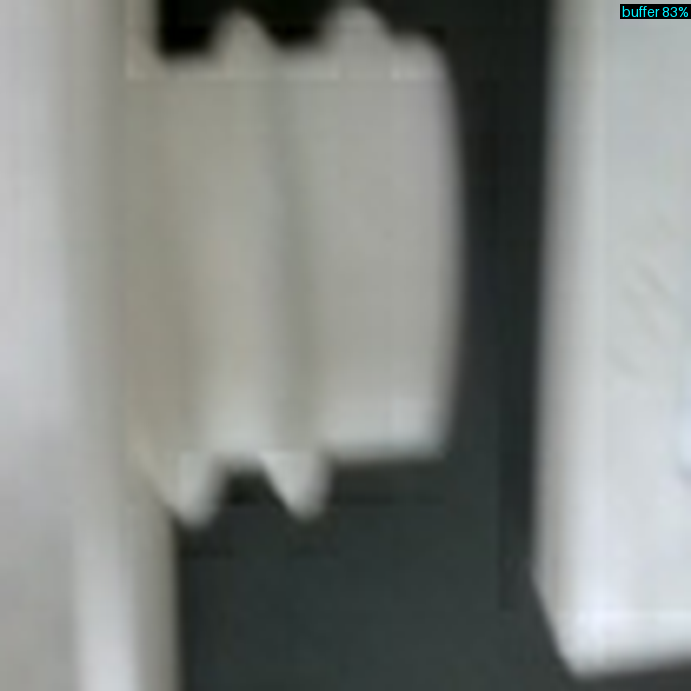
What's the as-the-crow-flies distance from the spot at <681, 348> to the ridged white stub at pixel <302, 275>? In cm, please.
5.2
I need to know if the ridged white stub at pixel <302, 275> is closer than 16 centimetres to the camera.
yes
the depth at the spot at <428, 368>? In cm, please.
8.2
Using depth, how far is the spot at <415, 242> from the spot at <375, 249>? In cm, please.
0.3
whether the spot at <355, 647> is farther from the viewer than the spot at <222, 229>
yes
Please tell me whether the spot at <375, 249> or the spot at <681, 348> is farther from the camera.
spot at <681, 348>
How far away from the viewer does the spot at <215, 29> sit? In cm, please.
11.4
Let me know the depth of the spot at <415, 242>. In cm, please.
8.1
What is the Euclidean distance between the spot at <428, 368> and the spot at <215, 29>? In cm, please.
4.3
